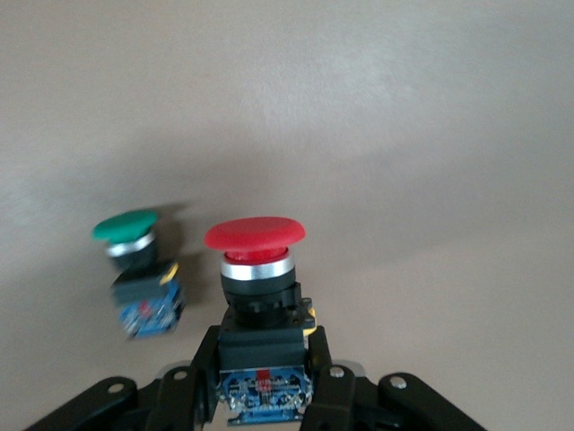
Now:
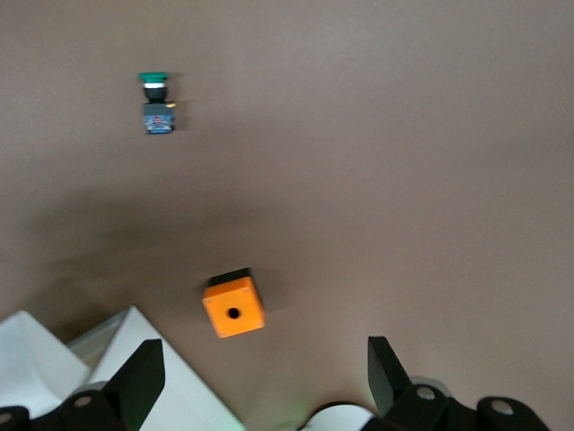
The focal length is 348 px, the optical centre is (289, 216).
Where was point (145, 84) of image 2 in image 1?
[113, 250]
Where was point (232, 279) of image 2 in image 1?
out of view
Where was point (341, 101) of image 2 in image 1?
[498, 202]
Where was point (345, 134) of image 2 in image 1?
[510, 258]
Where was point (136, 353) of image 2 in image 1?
on the gripper
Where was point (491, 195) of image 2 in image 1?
out of view
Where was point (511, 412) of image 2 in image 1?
on the gripper
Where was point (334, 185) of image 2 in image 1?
[496, 350]
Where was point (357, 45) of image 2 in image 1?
[522, 92]
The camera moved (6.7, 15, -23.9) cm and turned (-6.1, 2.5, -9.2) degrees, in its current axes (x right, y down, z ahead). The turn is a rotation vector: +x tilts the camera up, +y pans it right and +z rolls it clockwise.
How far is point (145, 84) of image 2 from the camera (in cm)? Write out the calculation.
Same point in image 1: (113, 250)
Lens distortion: small
Corrected for the turn = (113, 250) rotated by (6.1, -2.5, 9.2) degrees = (93, 183)
Disparity in y = 183 - 84 = 99 px
Pixels from centre = 183 - 216 = -33 px
Depth = (focal length * move down - pixels from centre * move ahead) / disparity = (348 * 15 - (-33) * (-23.9)) / 99 = (5220 - 788.7) / 99 = 4431.3 / 99 = 44.8 cm
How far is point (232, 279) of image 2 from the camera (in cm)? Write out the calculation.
Same point in image 1: out of view, so can't triangulate
Estimated depth ~ 56.0 cm
